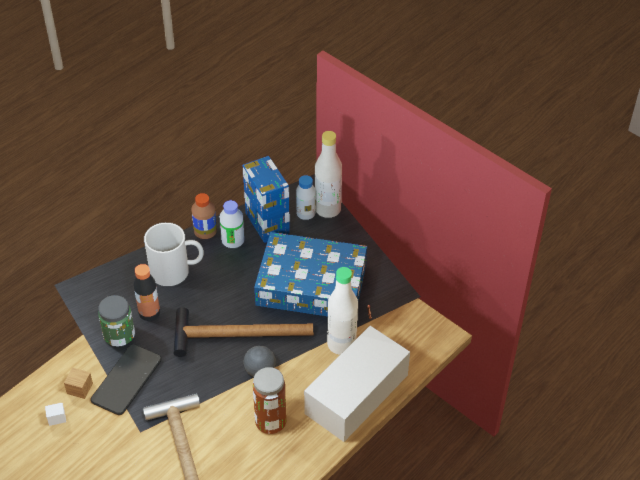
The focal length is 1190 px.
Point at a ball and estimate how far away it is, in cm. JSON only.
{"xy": [258, 359], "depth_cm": 239.3}
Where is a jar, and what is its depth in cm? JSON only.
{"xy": [116, 320], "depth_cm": 242.2}
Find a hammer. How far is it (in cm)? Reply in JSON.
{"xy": [229, 331], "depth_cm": 248.8}
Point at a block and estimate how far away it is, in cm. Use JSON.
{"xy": [55, 414], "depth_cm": 234.1}
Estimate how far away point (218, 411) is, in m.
2.385
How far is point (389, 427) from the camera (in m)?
3.063
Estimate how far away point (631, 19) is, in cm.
416.4
